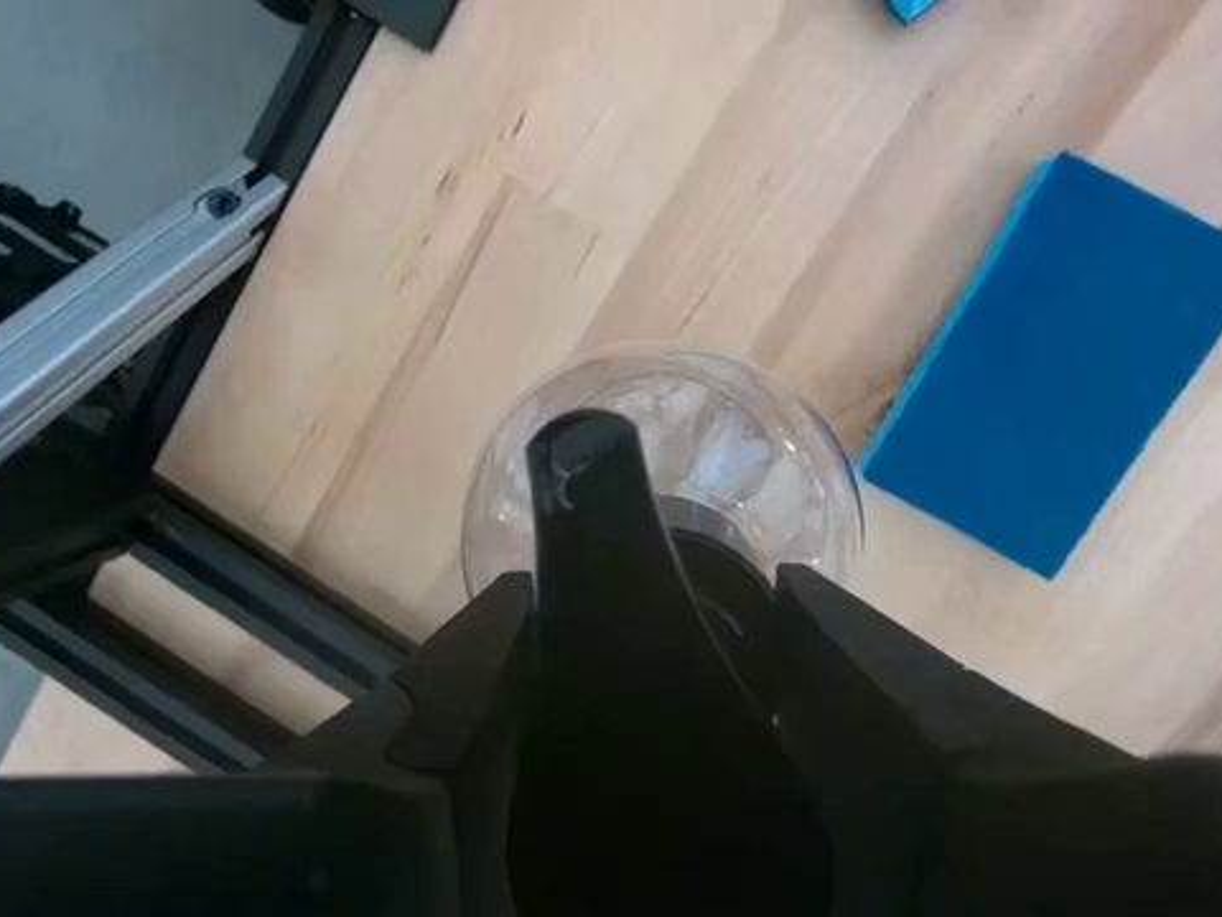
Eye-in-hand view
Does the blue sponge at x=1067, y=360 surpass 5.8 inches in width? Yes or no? No
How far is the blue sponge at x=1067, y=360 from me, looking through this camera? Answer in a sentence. I'd estimate 9.0 inches.
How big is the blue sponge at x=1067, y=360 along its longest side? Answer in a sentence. My estimate is 4.1 inches.
